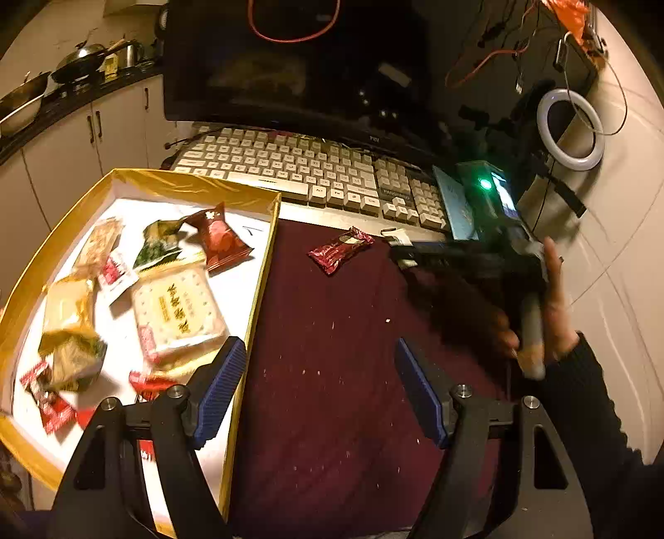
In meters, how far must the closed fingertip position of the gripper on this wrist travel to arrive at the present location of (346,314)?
0.11

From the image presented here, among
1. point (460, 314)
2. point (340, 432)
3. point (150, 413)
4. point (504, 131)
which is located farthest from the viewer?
point (504, 131)

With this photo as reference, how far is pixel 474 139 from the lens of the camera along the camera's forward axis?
1.162ft

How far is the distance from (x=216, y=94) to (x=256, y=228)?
0.800 feet

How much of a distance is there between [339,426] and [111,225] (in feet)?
0.97

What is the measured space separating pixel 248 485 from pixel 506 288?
24.9cm

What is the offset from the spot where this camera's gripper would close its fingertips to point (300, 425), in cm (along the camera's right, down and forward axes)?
(-1.6, 7.8, 3.4)

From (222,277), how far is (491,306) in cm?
26.3

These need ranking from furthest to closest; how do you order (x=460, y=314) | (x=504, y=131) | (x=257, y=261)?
(x=504, y=131)
(x=460, y=314)
(x=257, y=261)

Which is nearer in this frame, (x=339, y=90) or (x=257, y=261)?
(x=257, y=261)

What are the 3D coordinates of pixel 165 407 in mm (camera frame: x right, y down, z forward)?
(-51, 44, 63)

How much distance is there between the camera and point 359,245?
0.30 m

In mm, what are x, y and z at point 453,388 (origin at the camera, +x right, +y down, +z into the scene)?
(46, 41, 75)

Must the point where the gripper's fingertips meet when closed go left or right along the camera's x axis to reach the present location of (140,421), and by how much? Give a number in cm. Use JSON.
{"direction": "left", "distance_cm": 6.1}

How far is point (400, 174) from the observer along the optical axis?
401 millimetres

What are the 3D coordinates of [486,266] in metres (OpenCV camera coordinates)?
(0.131, -0.005, 0.175)

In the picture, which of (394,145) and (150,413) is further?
(394,145)

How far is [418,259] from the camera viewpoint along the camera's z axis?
0.22 m

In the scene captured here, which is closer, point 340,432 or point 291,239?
point 340,432

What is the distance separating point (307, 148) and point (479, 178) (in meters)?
0.27

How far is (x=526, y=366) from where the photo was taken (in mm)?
180

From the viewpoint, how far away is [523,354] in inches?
7.16

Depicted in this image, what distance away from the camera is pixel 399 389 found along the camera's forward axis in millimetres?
202

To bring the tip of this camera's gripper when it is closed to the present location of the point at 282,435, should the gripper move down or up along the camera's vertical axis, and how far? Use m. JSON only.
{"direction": "down", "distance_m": 0.082}

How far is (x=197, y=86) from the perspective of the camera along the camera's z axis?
0.928 feet

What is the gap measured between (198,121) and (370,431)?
18.79 inches

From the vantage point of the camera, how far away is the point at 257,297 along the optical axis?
180mm
